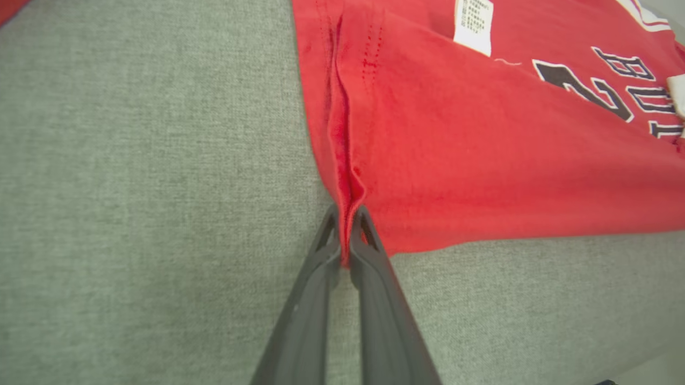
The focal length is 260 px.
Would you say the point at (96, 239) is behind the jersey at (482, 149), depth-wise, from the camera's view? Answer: no
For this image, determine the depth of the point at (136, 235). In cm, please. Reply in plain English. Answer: The distance between the lens and the point at (136, 235) is 8.4 centimeters.
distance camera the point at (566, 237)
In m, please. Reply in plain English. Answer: The point at (566, 237) has a depth from the camera of 0.133 meters.
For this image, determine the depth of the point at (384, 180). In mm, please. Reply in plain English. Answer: Looking through the camera, the point at (384, 180) is about 107 millimeters away.
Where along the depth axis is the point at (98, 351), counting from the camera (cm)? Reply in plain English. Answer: From the viewpoint of this photo, the point at (98, 351) is 7.5 centimeters away.
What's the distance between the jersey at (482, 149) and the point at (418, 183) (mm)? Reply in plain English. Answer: A string stretched from the jersey at (482, 149) to the point at (418, 183) would measure 39 millimeters.
